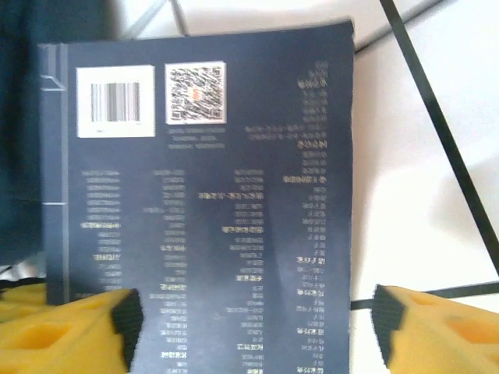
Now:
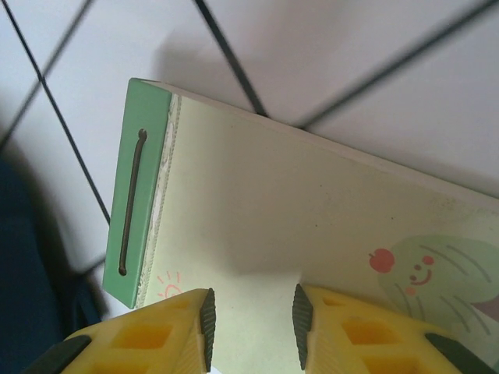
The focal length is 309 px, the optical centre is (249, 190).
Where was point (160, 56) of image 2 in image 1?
out of view
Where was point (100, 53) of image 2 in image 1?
out of view
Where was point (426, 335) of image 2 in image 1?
on the gripper
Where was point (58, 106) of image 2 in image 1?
out of view
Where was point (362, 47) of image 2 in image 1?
out of view
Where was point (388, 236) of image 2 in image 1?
out of view
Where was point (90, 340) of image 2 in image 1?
on the gripper
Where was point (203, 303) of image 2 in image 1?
on the gripper
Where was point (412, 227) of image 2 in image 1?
out of view
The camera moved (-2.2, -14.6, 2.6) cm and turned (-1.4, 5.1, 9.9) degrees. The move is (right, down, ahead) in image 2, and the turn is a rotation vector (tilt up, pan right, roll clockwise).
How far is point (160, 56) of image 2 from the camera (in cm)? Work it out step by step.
Match in image 1: out of view, so can't triangulate
Depth ≈ 11.9 cm
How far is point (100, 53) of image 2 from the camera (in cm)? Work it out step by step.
Match in image 1: out of view, so can't triangulate
Depth ≈ 13.6 cm
